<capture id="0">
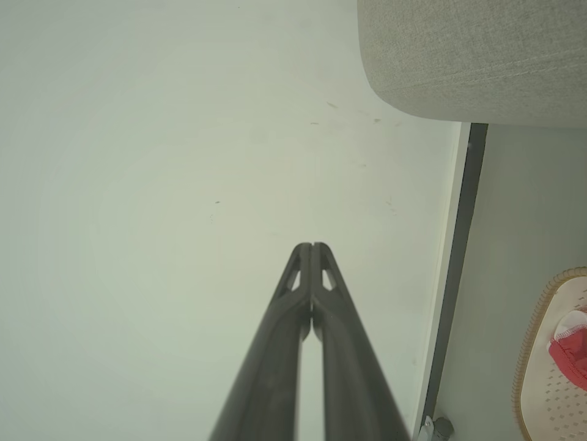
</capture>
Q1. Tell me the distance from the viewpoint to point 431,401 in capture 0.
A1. The camera sees point 431,401 in capture 0 at a depth of 87.7 cm.

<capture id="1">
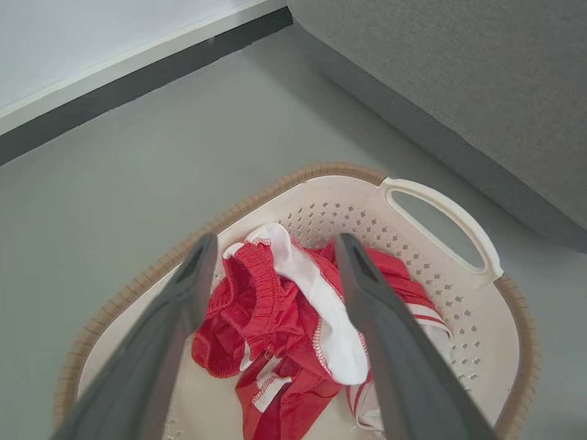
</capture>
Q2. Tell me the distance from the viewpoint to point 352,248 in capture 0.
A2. Along the camera's viewing axis, point 352,248 in capture 0 is 69.7 cm out.

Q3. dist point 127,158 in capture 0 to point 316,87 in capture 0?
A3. The straight-line distance between point 127,158 in capture 0 and point 316,87 in capture 0 is 39.3 cm.

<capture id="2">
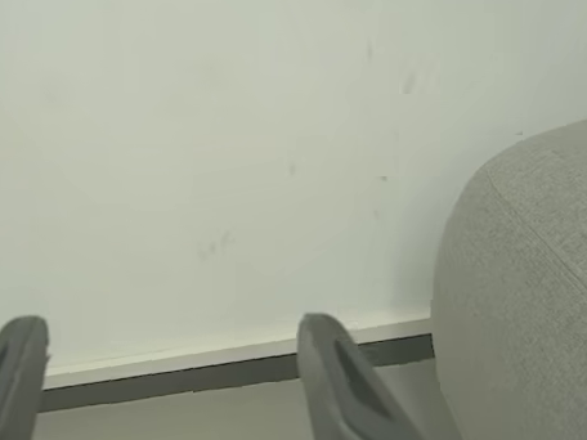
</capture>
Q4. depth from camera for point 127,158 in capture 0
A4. Point 127,158 in capture 0 sits 61.9 cm from the camera.

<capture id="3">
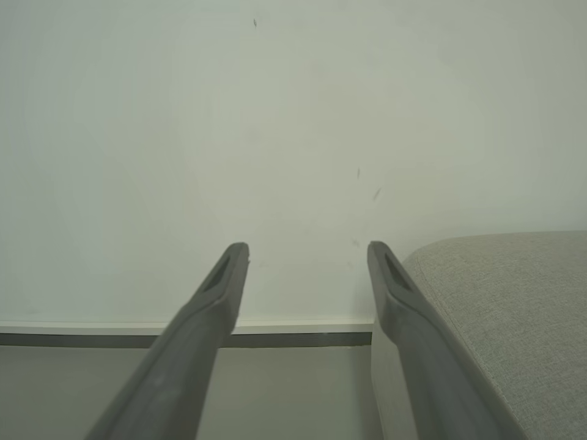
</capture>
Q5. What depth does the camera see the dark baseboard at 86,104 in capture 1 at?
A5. The camera sees the dark baseboard at 86,104 in capture 1 at a depth of 41.7 cm.

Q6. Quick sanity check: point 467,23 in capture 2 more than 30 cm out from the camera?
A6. Yep.

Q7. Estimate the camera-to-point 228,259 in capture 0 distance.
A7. Relative to the camera, point 228,259 in capture 0 sits at a depth of 70.5 cm.

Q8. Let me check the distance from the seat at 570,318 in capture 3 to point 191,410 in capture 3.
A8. distance from the seat at 570,318 in capture 3 to point 191,410 in capture 3 is roughly 28.4 cm

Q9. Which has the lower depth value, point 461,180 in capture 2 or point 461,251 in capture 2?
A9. Checking point 461,180 in capture 2 against point 461,251 in capture 2, the one with less depth is point 461,251 in capture 2.

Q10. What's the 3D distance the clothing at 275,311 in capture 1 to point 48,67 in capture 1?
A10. The direct distance between the clothing at 275,311 in capture 1 and point 48,67 in capture 1 works out to 42.7 cm.

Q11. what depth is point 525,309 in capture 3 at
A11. From where the picture was taken, point 525,309 in capture 3 is about 22.8 cm away.

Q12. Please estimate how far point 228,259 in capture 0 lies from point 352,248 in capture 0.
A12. A straight line from point 228,259 in capture 0 to point 352,248 in capture 0 would be 29.3 cm long.

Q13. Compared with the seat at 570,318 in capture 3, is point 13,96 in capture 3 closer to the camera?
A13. Nope.

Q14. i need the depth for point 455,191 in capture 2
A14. Along the camera's viewing axis, point 455,191 in capture 2 is 70.1 cm out.

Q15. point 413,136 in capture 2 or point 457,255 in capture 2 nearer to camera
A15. Between point 413,136 in capture 2 and point 457,255 in capture 2, the one more in the foreground is point 457,255 in capture 2.

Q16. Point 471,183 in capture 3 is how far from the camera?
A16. In camera coordinates, point 471,183 in capture 3 has a depth of 46.0 cm.

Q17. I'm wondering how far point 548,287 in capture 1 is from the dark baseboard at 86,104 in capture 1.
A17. As the crow flies, the dark baseboard at 86,104 in capture 1 to point 548,287 in capture 1 is 70.5 cm.

